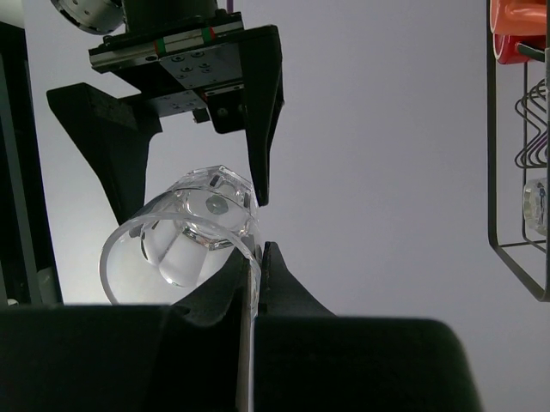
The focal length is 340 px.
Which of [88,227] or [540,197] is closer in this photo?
[540,197]

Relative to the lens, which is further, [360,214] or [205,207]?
[360,214]

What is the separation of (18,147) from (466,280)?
202.8 cm

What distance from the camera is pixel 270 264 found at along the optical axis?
11.2 centimetres

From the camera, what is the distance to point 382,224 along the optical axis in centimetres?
59.6

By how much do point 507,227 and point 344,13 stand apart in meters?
0.44

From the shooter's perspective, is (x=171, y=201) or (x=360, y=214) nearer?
(x=171, y=201)

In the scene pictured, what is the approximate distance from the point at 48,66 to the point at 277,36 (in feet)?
3.22

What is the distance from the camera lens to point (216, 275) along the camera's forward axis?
0.336ft

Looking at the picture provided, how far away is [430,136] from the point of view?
545 mm

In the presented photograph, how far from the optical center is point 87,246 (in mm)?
916

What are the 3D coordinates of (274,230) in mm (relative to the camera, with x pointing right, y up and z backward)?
(2, -45, -679)

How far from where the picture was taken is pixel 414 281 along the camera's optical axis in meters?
0.59

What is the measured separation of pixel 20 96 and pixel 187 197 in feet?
6.82

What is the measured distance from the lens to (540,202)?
361 millimetres

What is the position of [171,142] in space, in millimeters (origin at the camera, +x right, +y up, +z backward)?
(-221, 141, -726)

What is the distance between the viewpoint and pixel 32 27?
89.0 centimetres

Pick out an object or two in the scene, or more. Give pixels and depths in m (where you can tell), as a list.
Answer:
- orange-red cup (516, 29): 0.294 m
- glass wall (185, 228)
